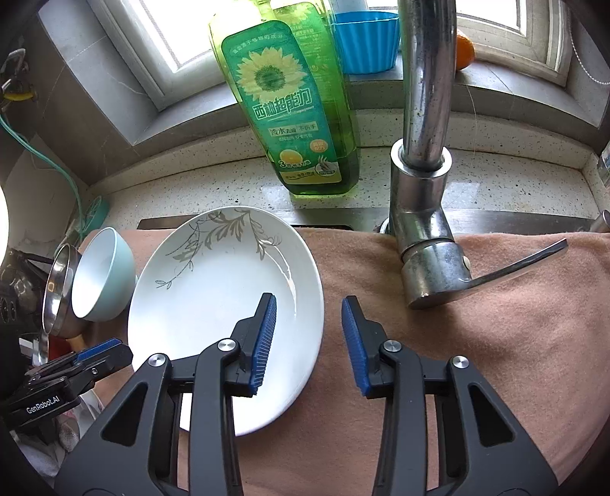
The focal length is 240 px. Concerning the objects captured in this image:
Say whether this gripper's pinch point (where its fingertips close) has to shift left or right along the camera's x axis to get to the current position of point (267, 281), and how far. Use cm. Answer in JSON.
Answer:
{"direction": "left", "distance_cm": 3.1}

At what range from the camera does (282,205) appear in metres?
0.26

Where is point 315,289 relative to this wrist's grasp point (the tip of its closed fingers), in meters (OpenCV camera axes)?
(0.004, -0.008, 0.009)

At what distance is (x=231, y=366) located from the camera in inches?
2.80

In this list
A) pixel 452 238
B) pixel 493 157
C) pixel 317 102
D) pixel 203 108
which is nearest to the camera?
pixel 452 238

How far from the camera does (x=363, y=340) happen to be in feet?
0.27

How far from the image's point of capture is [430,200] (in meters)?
0.12

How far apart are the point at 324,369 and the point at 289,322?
0.131 ft

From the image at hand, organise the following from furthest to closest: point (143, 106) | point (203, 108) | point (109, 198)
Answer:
point (109, 198) → point (143, 106) → point (203, 108)

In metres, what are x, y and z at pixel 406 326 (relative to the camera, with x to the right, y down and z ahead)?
(0.063, 0.054, 0.132)

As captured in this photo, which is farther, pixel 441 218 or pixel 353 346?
pixel 441 218

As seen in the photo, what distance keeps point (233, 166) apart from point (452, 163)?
0.966 feet

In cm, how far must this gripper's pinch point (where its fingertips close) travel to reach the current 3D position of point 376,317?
4.7

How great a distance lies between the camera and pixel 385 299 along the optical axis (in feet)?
0.48

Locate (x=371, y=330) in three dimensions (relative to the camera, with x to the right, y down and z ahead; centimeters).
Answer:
(2.6, 3.7, 8.8)

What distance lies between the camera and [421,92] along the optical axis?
2.93 inches

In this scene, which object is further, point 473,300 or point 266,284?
point 266,284

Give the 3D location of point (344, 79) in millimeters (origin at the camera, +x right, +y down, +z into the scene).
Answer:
(28, -118, 140)

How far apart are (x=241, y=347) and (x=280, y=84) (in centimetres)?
15.7

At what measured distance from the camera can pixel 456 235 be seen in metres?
0.15

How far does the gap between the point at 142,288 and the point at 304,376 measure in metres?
0.17

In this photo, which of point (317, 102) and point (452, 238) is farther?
point (317, 102)

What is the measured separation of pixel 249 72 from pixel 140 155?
356 millimetres

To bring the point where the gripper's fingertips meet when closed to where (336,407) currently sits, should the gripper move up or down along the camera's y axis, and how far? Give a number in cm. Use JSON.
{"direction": "down", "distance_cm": 6.9}

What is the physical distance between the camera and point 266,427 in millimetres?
124

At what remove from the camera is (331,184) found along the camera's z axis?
0.739ft

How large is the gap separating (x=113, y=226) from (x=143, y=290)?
324mm
